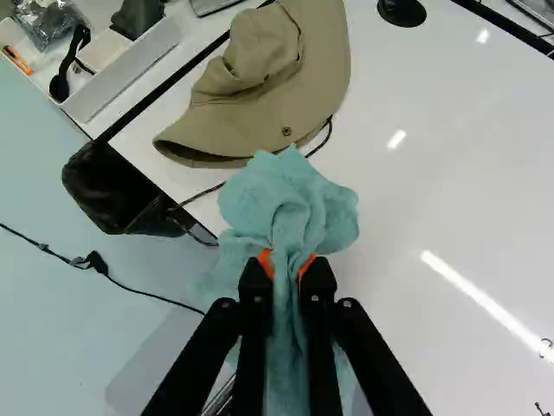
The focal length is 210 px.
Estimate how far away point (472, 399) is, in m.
0.209
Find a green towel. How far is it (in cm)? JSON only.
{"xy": [290, 204], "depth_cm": 14.9}
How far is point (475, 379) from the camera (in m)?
0.214
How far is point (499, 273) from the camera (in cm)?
24.2
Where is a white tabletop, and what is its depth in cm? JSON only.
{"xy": [416, 155], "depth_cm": 28.1}
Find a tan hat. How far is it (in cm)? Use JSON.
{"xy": [260, 112], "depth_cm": 26.7}
